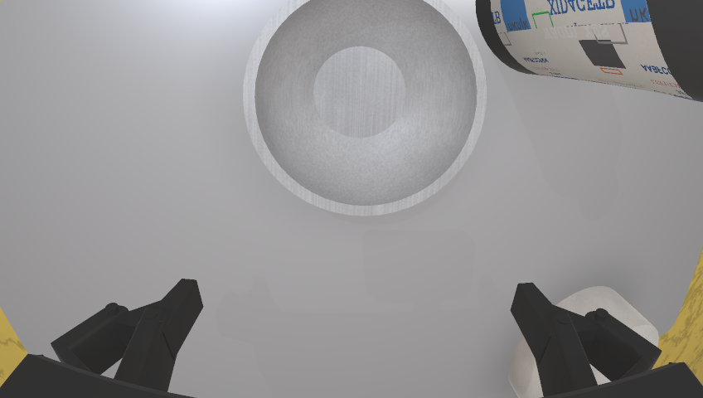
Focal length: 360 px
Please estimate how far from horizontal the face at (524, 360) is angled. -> 90 deg
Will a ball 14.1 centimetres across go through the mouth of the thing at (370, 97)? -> no
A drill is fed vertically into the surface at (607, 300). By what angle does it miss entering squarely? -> 90 deg
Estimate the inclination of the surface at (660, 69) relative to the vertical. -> 0 deg
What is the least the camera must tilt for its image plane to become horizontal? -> 21 deg
